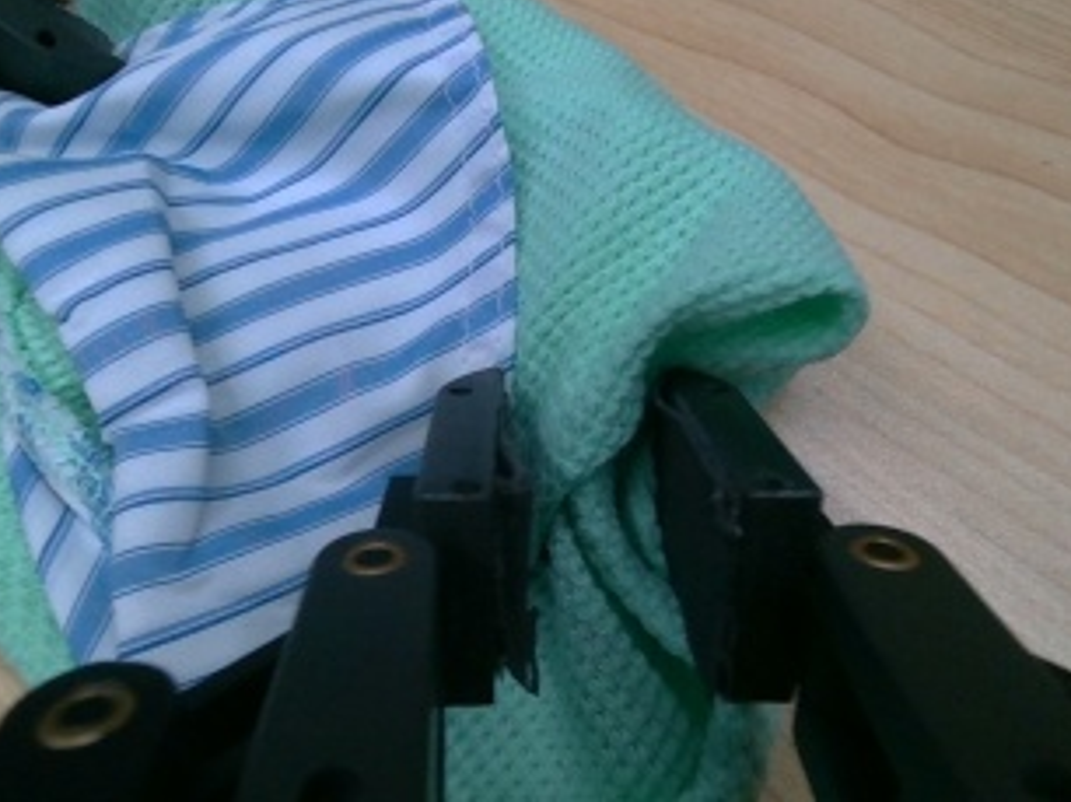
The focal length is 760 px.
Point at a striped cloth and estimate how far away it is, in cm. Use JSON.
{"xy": [236, 215], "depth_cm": 10.7}
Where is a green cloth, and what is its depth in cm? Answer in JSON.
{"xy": [684, 271], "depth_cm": 8.4}
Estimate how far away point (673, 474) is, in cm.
8.1
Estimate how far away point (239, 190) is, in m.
0.11
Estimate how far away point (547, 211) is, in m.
0.10
